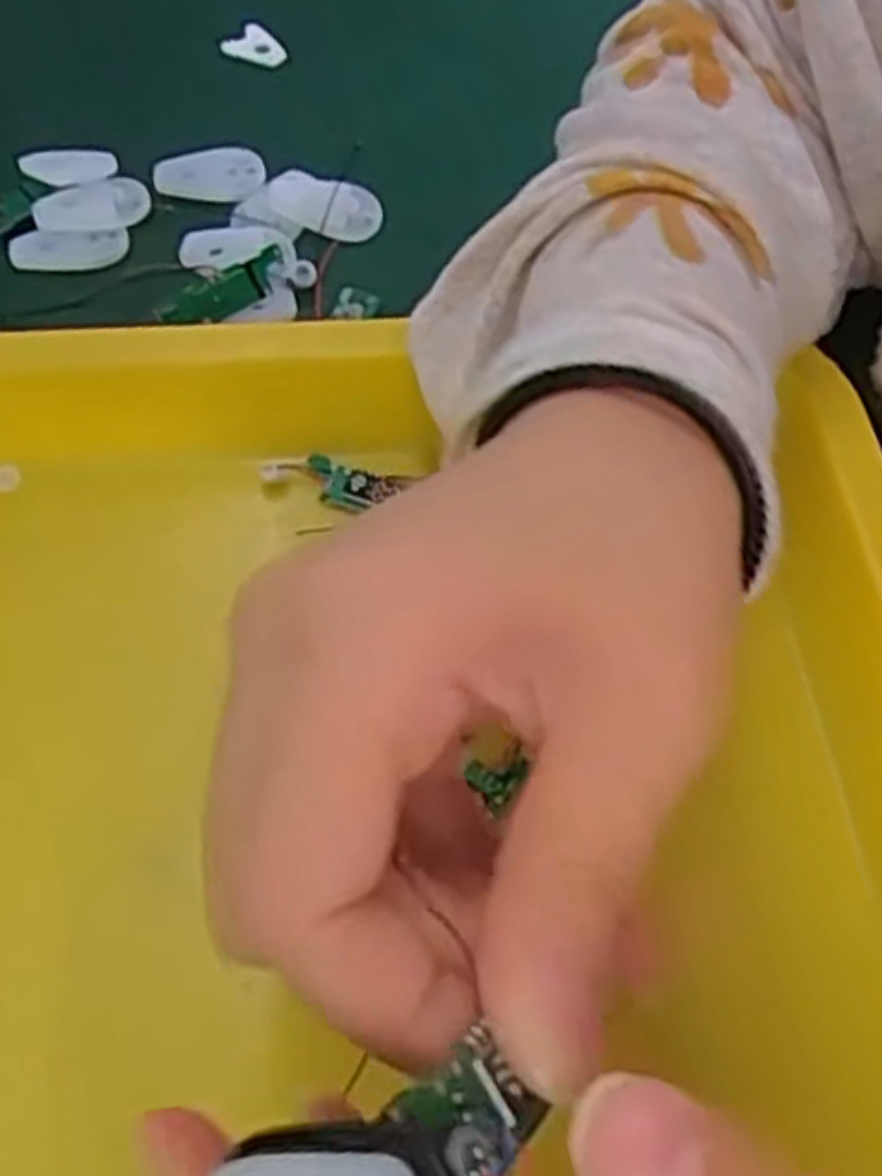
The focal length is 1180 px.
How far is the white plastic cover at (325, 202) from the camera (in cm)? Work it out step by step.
Endpoints: (265, 194), (383, 222)
Actual size ≈ 3.9 cm
Size in pixels = √((383 − 265)² + (222 − 194)²) = 121 px
Distance from the camera = focal length × actual size / size in pixels = 1180 × 3.9 / 121 = 38.0 cm
